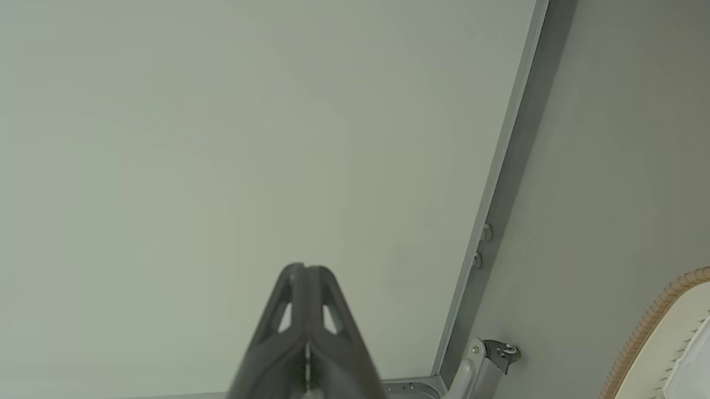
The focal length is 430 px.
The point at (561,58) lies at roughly 31.6 inches from the camera.
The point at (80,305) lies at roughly 28.4 inches from the camera.
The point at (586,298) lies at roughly 28.2 inches from the camera.
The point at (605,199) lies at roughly 27.3 inches from the camera.
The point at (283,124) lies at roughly 27.9 inches from the camera.
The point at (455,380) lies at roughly 36.5 inches from the camera.
